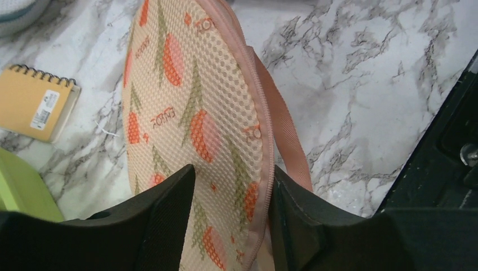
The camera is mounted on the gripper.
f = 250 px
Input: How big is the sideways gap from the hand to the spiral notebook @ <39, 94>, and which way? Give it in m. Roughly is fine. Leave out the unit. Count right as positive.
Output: -0.25
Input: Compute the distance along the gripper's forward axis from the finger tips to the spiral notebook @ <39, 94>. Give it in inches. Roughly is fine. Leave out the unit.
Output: 6
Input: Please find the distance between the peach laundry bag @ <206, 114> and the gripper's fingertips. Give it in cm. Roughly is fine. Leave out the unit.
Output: 4
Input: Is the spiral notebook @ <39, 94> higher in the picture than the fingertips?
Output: yes
